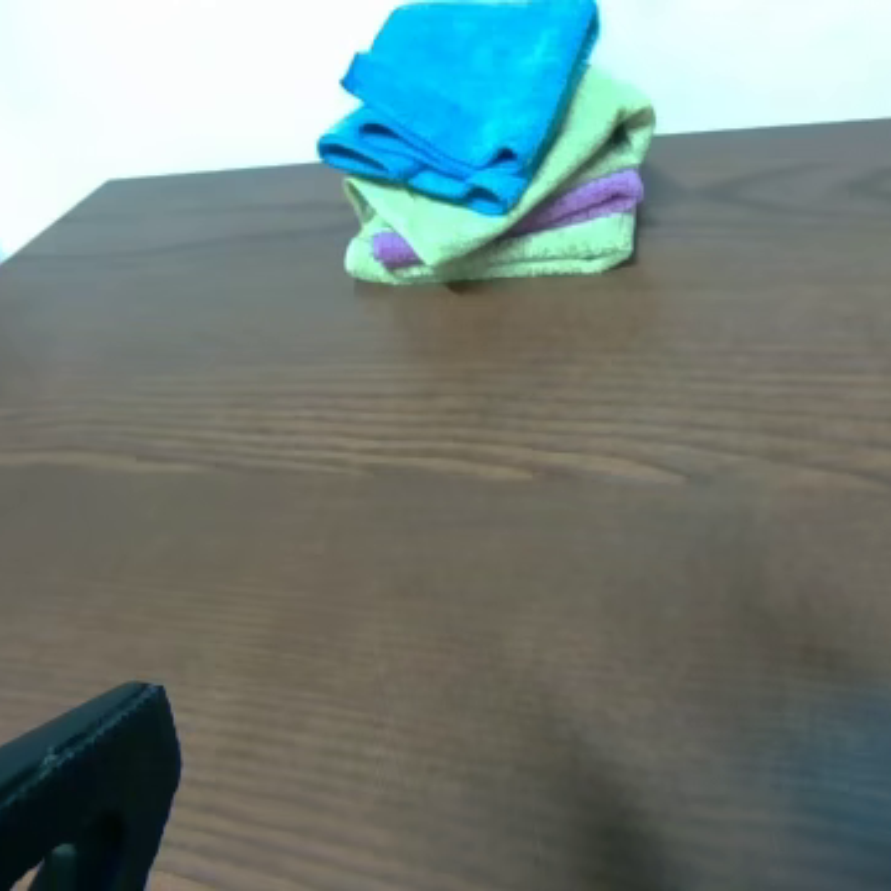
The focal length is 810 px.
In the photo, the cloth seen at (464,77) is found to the left of the gripper.
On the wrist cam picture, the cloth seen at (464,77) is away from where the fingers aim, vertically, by 6.1 cm up.
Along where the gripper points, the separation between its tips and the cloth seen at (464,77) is 40.3 cm.
